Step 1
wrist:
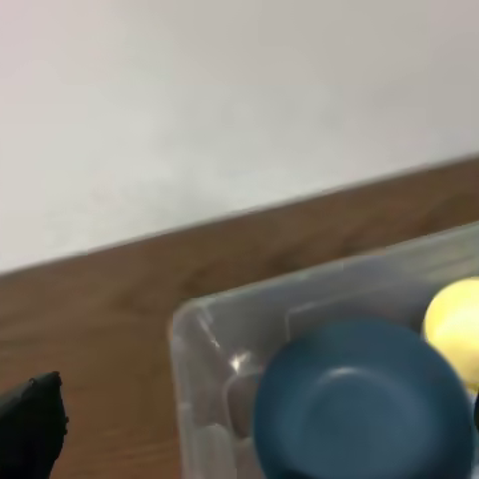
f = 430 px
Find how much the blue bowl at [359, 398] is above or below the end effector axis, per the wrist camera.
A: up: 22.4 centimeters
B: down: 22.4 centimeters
B
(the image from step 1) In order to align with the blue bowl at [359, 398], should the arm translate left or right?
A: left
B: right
B
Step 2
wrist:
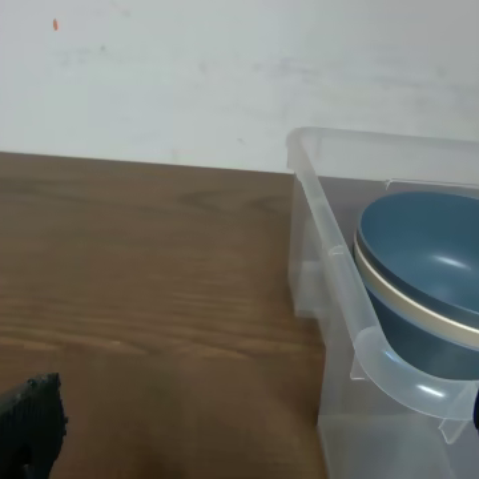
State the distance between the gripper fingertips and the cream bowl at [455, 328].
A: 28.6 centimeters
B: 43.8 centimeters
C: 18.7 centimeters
C
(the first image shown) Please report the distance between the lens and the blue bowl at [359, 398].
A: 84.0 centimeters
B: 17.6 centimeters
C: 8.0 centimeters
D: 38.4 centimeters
D
